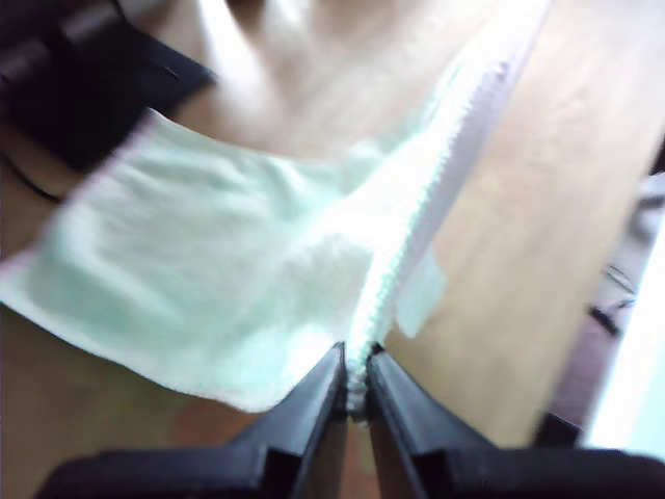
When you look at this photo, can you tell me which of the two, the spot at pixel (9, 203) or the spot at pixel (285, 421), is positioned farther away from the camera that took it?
the spot at pixel (9, 203)
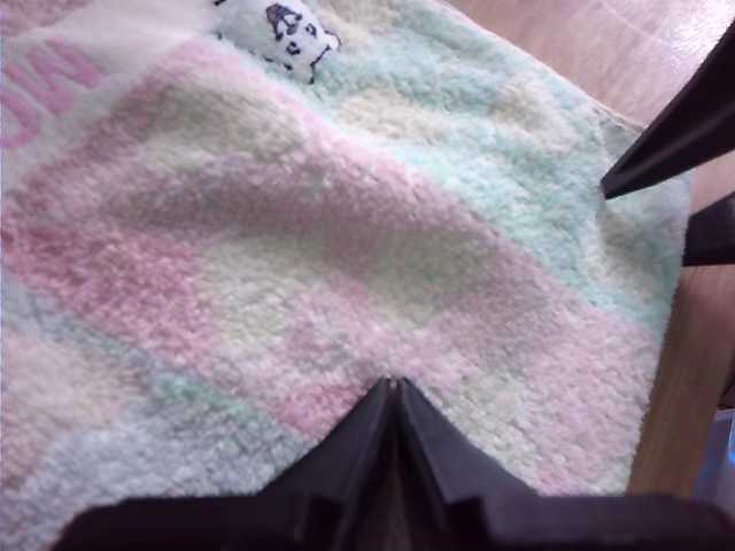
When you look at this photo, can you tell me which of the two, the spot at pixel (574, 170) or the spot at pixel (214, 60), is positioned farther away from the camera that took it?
the spot at pixel (574, 170)
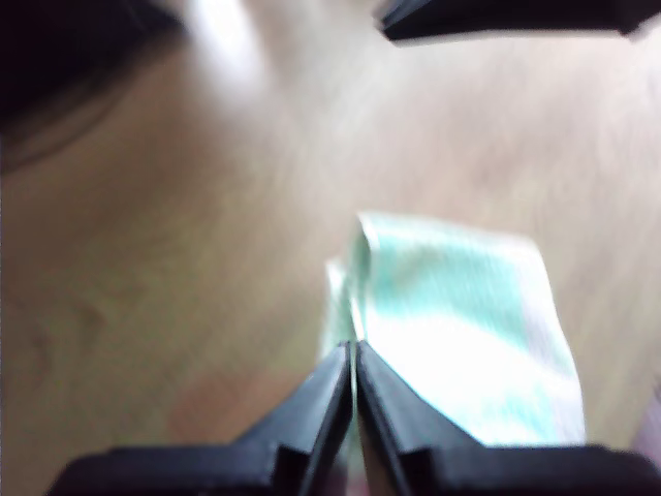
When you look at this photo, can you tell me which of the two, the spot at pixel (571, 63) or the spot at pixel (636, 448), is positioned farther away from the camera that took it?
the spot at pixel (571, 63)
